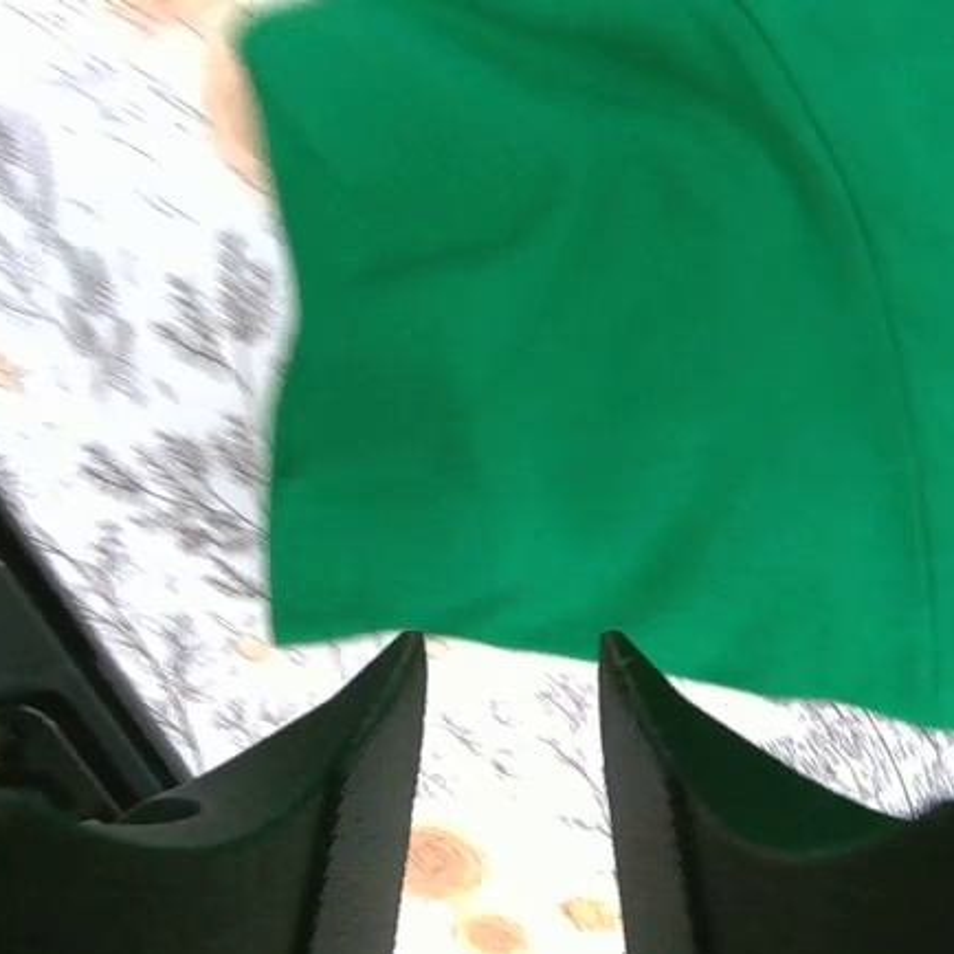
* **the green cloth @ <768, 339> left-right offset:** 2.1in to the right
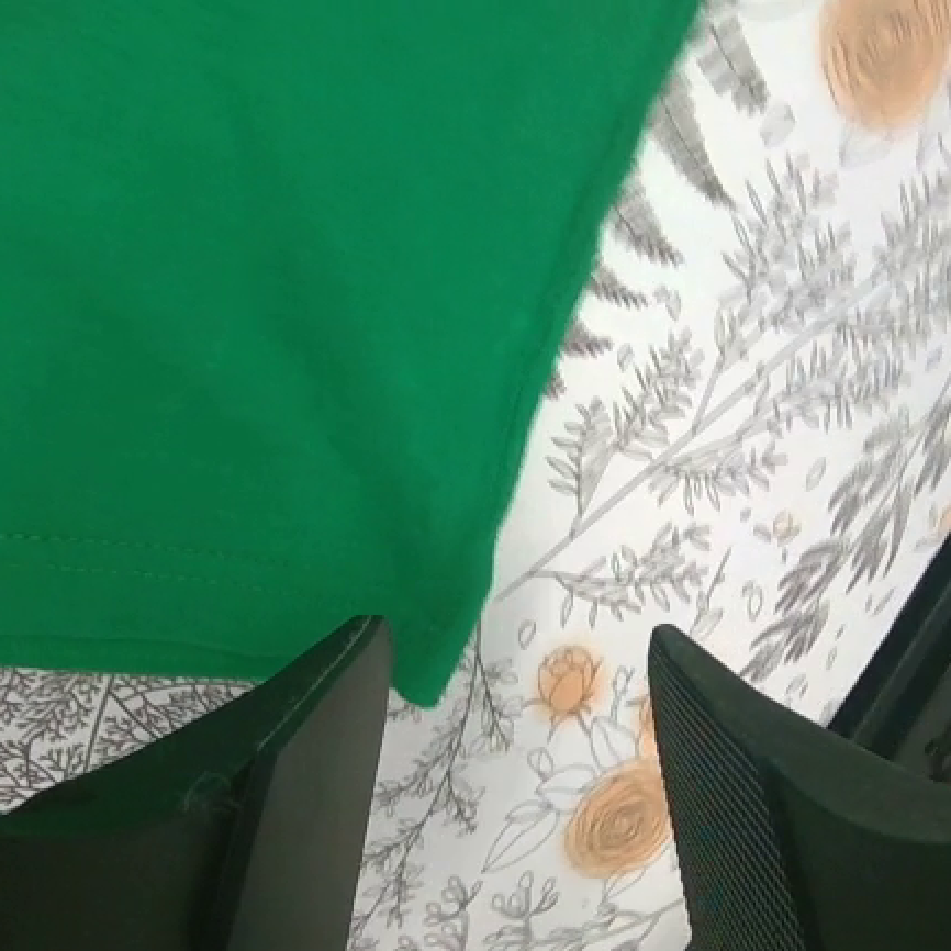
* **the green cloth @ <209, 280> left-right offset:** 2.2in to the left
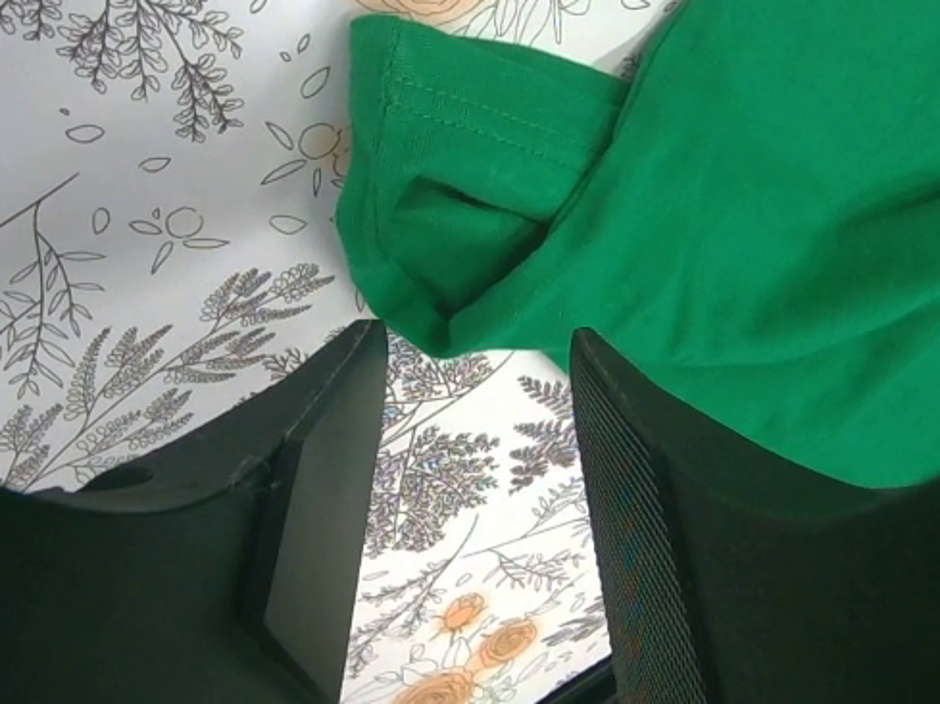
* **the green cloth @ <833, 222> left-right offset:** 4.7in to the right
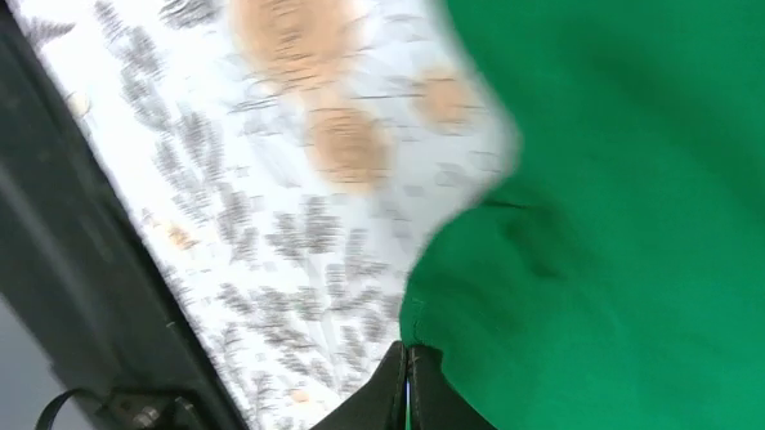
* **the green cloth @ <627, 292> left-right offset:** 2.9in to the right
